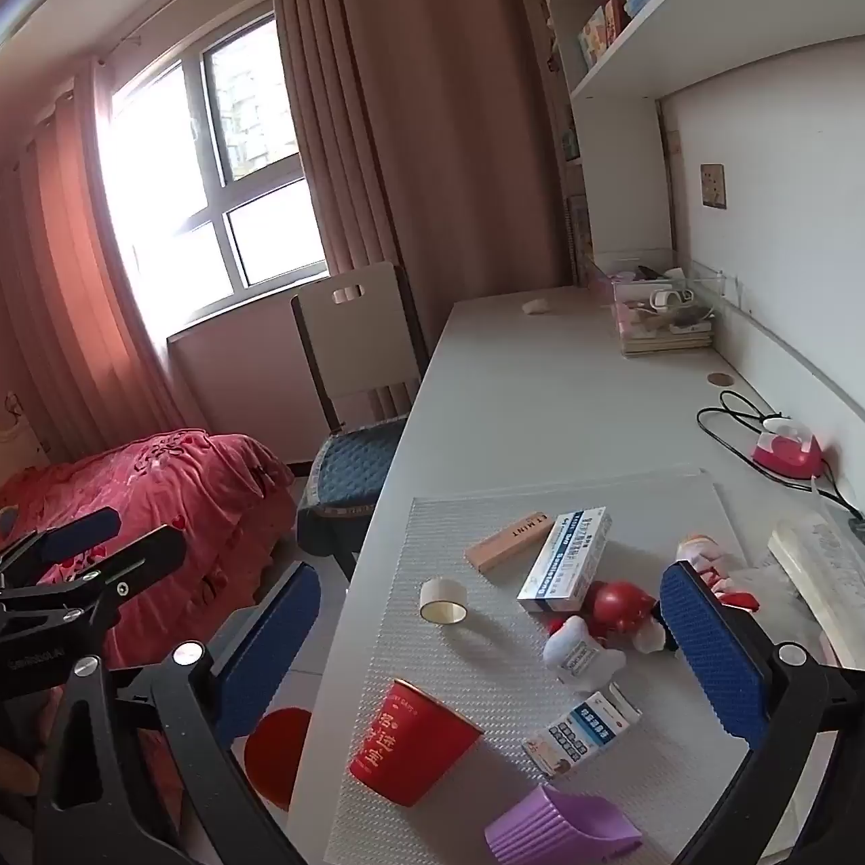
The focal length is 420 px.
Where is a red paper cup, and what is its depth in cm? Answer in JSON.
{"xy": [412, 753], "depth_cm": 21.1}
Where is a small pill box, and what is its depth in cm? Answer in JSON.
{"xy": [582, 733], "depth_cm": 22.7}
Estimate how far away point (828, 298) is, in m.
0.360
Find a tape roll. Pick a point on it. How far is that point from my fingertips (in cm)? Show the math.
Where the fingertips would meet: pixel (488, 564), depth ≈ 12.9 cm
Tape roll: pixel (443, 600), depth ≈ 33.0 cm
Ahead = object depth − fingertip depth = 33.0 − 12.9 = 20.1 cm
Right of the fingertips ≈ -3.5 cm
Down from the fingertips ≈ 8.9 cm
Distance = √(ahead² + right² + down²) = √(20.1² + (-3.5)² + 8.9²) = 22.3 cm
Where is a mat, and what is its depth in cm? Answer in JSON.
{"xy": [629, 505], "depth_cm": 42.8}
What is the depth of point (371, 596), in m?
0.392
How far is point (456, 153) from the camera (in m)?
1.014
